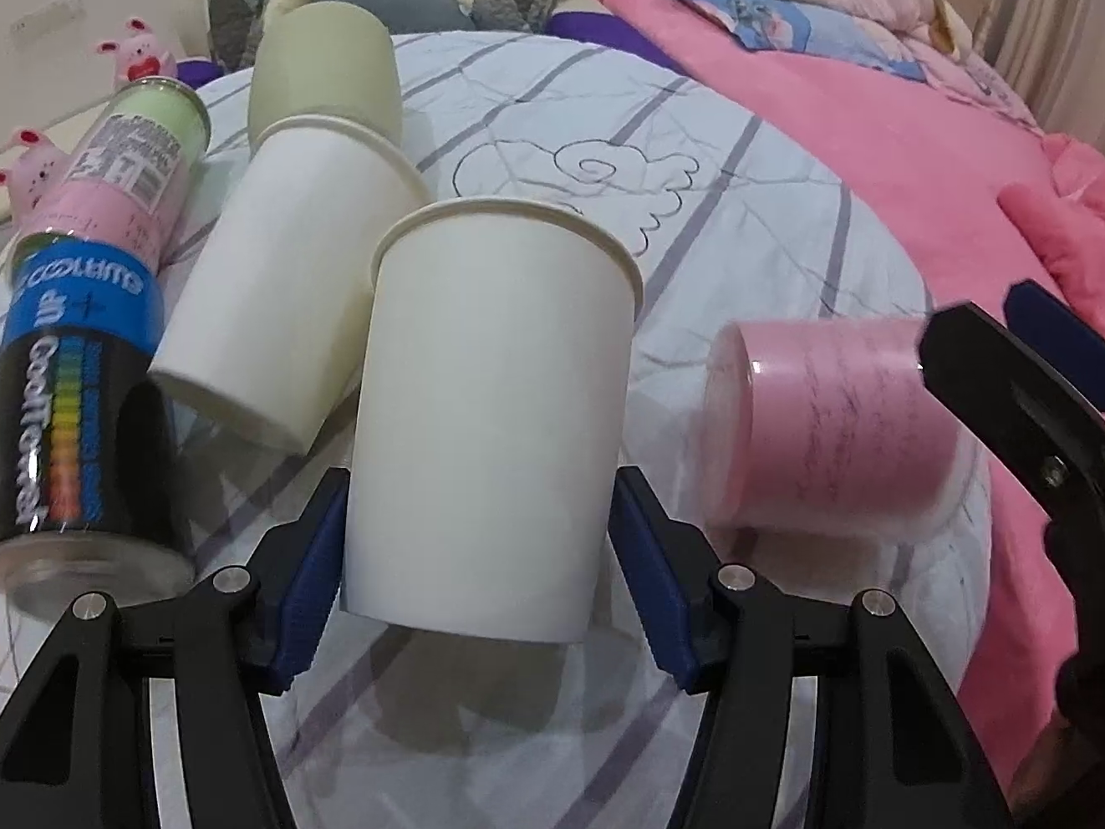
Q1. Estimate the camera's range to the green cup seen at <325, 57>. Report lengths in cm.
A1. 19.2 cm, roughly.

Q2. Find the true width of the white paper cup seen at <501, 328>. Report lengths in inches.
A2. Somewhere near 2.1 in.

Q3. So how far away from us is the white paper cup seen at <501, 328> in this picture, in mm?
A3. The depth is 94 mm.

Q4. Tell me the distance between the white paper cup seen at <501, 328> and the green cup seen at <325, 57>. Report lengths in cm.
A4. I'd say 17.2 cm.

